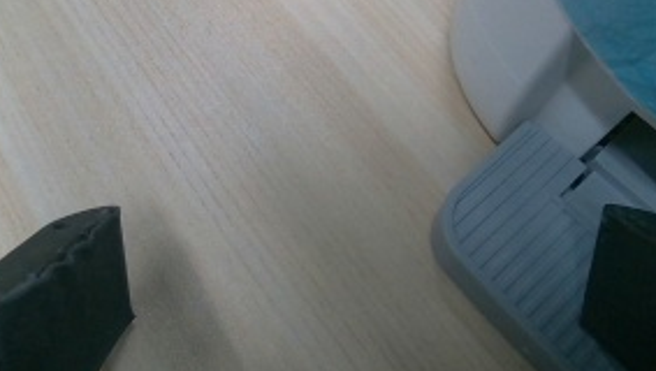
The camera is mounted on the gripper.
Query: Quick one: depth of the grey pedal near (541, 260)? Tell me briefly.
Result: Maybe 4.1 in.
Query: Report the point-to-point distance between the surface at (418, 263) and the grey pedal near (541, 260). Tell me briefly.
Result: Approximately 1.0 in.
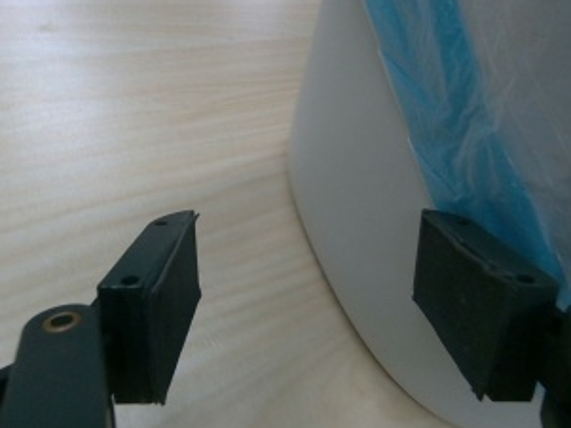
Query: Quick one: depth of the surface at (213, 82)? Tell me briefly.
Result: Maybe 9.7 in.
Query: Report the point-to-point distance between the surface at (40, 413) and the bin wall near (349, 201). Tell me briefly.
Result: Approximately 4.6 in.
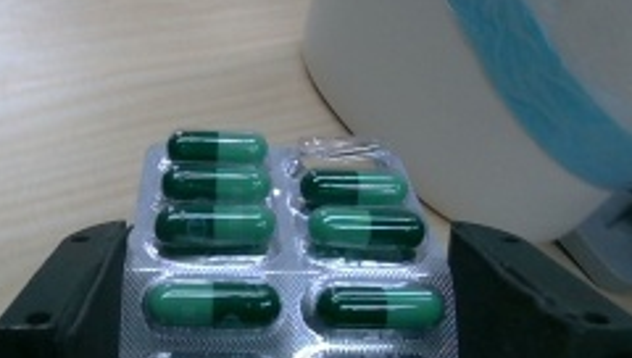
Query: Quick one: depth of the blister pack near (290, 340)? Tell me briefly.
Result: Maybe 3.4 in.
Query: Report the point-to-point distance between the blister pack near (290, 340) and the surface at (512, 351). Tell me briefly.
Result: Approximately 1.2 in.
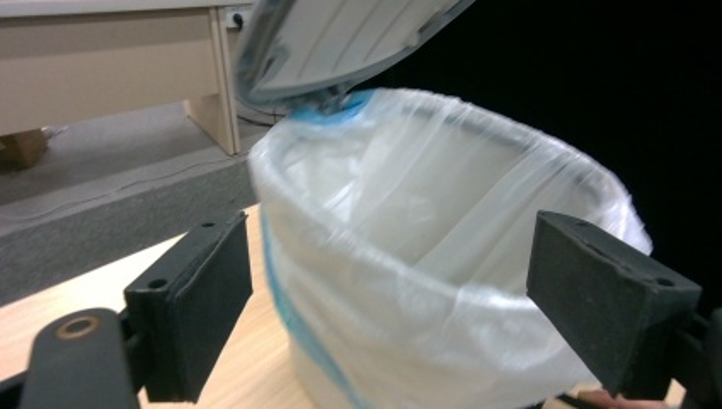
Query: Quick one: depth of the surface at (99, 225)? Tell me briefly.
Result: Maybe 54.4 in.
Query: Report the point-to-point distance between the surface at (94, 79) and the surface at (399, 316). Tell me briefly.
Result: Approximately 63.0 in.
